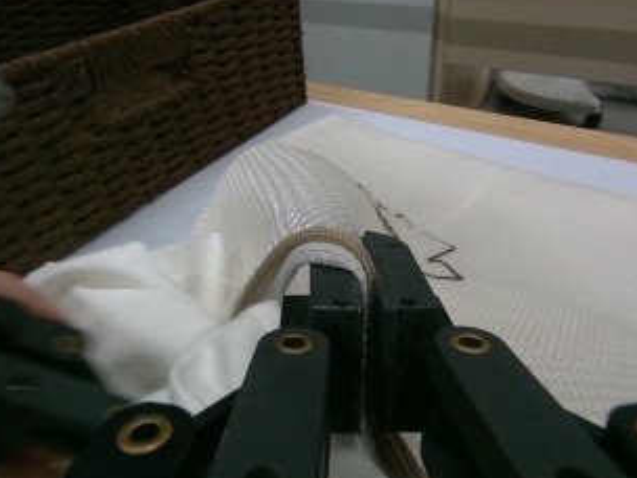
3D distance between the basket at pixel <133, 105> and the spot at <348, 103>	8.9 inches
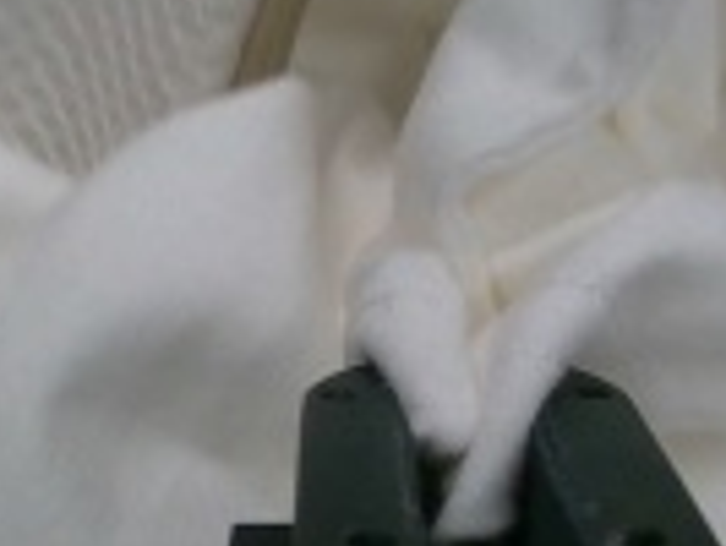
3D distance between the spot at <128, 275> and the spot at <608, 477>	1.6 inches
